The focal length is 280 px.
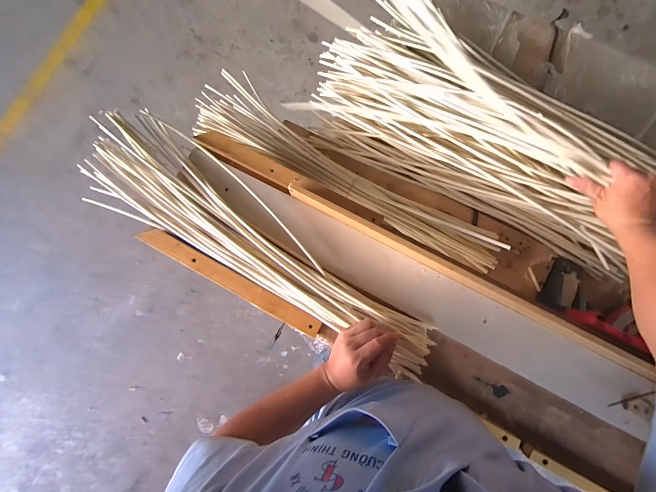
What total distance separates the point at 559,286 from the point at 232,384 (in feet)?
4.523

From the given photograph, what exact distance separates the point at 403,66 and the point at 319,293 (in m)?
0.545

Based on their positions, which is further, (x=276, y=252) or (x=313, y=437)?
(x=276, y=252)

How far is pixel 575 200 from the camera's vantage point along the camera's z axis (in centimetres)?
56.7

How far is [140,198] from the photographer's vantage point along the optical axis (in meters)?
0.561

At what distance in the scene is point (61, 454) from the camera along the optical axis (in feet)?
4.258

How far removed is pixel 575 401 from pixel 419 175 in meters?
0.522

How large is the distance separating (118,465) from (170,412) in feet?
1.058

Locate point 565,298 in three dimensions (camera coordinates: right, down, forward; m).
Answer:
(0.504, 0.111, 0.594)

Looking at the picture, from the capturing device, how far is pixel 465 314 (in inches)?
20.34

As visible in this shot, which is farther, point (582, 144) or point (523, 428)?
point (582, 144)

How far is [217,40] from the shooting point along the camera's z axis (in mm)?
1610

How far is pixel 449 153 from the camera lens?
63.0 cm

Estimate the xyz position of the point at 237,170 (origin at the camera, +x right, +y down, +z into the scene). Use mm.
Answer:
(-182, -152, 562)

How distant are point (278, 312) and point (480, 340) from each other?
0.374 meters

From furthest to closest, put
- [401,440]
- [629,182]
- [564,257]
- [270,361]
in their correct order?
[270,361], [564,257], [629,182], [401,440]

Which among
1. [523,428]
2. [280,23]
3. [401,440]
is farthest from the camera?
[280,23]

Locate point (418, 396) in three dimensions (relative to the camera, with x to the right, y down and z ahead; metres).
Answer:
(0.132, 0.220, 0.409)

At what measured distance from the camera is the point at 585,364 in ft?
1.641

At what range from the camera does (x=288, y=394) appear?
1.424ft

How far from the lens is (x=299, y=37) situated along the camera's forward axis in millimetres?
1615

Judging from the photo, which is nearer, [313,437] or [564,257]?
[313,437]

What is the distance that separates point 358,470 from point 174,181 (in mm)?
564
